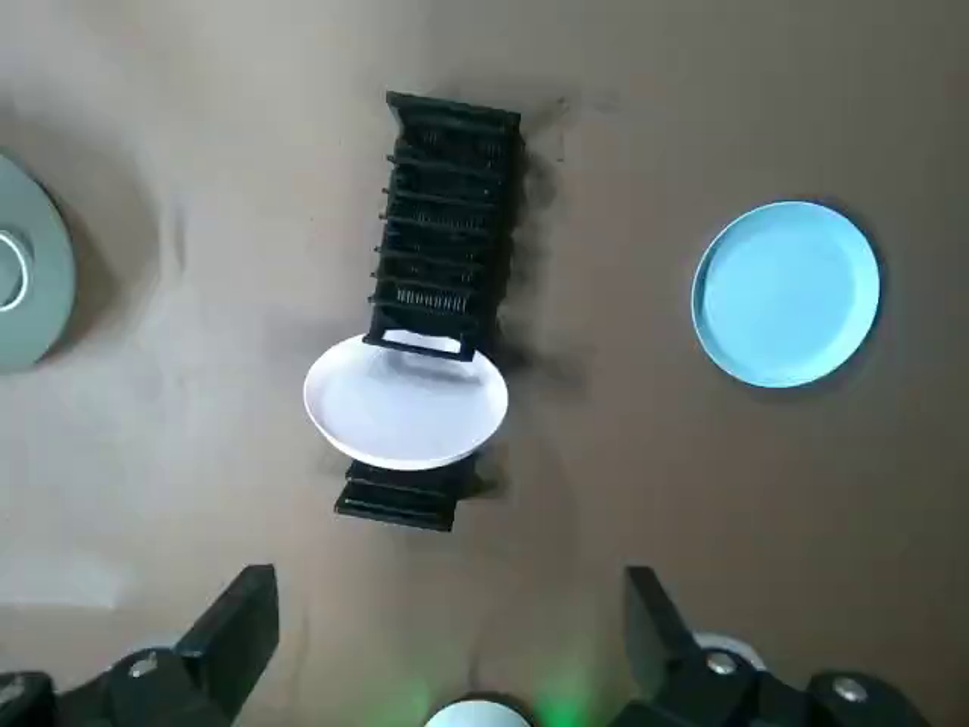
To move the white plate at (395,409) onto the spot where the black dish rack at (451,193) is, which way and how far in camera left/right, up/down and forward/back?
52 millimetres right, 206 millimetres up, 9 millimetres forward
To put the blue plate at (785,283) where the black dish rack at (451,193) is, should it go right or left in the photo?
left
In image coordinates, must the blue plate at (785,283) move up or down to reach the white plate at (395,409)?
down
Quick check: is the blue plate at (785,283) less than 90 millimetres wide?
no
